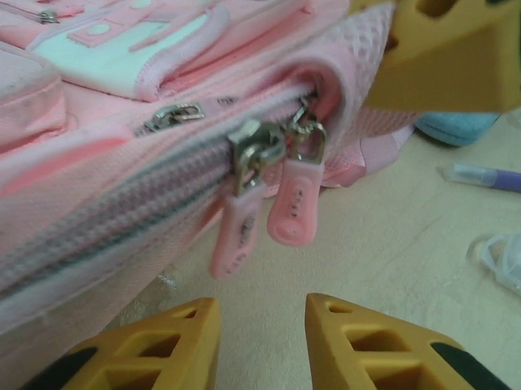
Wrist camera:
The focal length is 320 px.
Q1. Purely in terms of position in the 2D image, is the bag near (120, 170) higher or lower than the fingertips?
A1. higher

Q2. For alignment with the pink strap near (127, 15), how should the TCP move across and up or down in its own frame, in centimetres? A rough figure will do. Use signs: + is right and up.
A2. [-8, 8]

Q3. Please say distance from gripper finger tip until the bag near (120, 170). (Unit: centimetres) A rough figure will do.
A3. 6

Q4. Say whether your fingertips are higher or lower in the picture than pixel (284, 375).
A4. higher

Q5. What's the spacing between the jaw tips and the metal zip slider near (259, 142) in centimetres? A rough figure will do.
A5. 5

